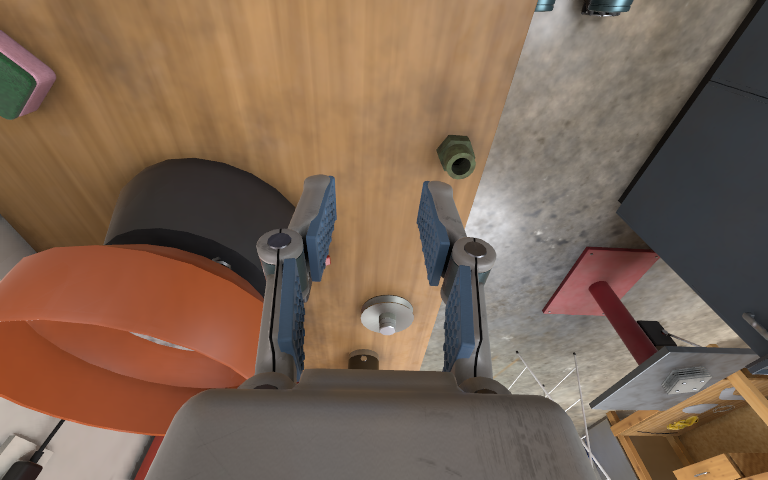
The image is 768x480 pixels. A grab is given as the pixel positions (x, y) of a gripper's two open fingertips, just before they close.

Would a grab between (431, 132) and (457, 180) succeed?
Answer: Yes

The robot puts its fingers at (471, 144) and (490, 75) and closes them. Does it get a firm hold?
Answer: No

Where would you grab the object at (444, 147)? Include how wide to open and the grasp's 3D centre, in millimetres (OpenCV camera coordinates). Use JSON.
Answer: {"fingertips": [[431, 163], [479, 139]], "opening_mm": 61, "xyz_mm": [84, -104, 356]}

